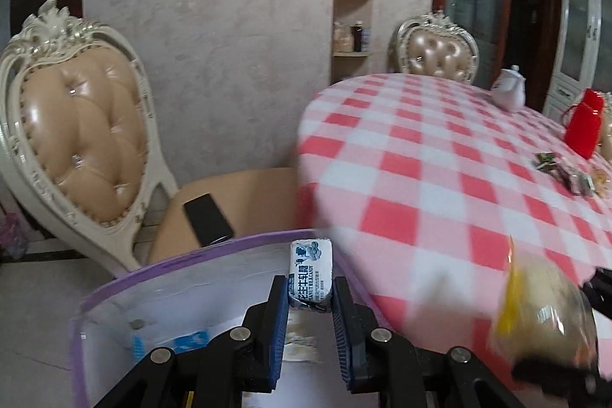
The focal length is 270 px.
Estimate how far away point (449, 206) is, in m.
0.26
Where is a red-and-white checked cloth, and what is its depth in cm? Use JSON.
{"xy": [463, 193], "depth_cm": 27.6}
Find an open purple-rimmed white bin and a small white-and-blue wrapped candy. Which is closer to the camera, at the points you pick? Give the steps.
Open purple-rimmed white bin: pixel (111, 296), depth ≈ 17.3 cm
Small white-and-blue wrapped candy: pixel (311, 275), depth ≈ 11.8 cm
Comparison: 11.8 < 17.3
Closer to the camera: small white-and-blue wrapped candy
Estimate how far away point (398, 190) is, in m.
0.27
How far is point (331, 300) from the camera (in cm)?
11.4
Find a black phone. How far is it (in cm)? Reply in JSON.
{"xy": [208, 219], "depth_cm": 55.8}
